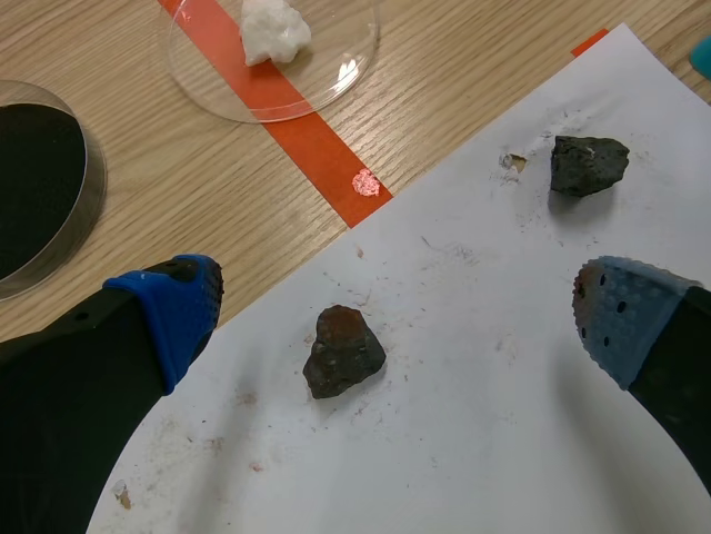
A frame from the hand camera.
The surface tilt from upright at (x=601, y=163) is 78 deg.
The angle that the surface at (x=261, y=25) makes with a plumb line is 74 deg.
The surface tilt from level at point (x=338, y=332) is 19 deg.
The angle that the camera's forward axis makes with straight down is 18 deg.
